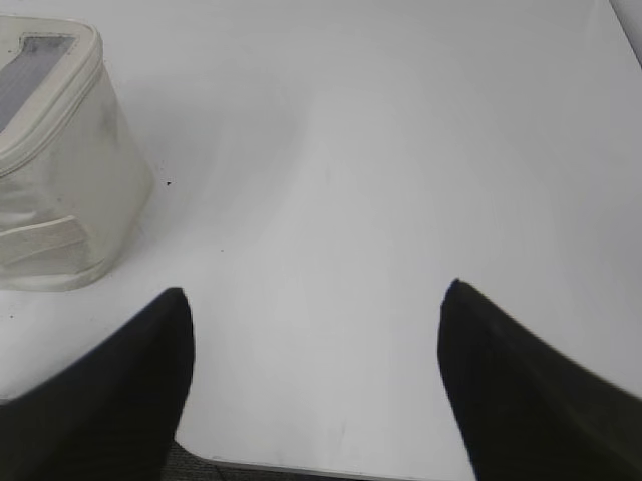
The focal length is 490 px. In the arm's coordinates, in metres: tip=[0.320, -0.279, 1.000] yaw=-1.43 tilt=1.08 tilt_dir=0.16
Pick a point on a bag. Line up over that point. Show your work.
Bag: pixel (60, 170)
Going straight down, the gripper lands: below the picture
Error right in the picture ≈ -0.154 m
Error up in the picture ≈ 0.153 m
Picture right, in the arm's axes = (cos(yaw), sin(yaw)) = (cos(-1.43), sin(-1.43)) = (0.140, -0.990)
Picture up, in the arm's axes = (-sin(yaw), cos(yaw)) = (0.990, 0.140)
Move = error right · picture right + error up · picture up = -0.154 · (0.140, -0.990) + 0.153 · (0.990, 0.140) = (0.130, 0.174) m
Goal = tip + move = (0.320, -0.279) + (0.130, 0.174) = (0.450, -0.105) m
Length of the move = √(0.130² + 0.174²) = 0.217 m
Lined up before the move (within 0.02 m)? 0.217 ≥ 0.02, so no
